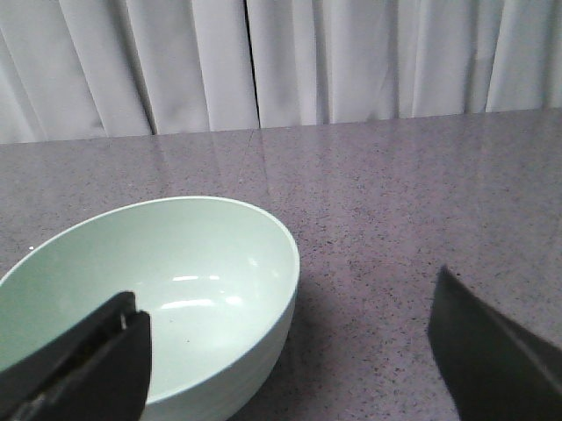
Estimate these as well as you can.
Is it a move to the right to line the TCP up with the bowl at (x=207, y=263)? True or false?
False.
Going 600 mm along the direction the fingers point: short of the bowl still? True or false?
False.
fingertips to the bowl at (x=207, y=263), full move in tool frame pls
Left: 66 mm, down: 112 mm and forward: 234 mm.
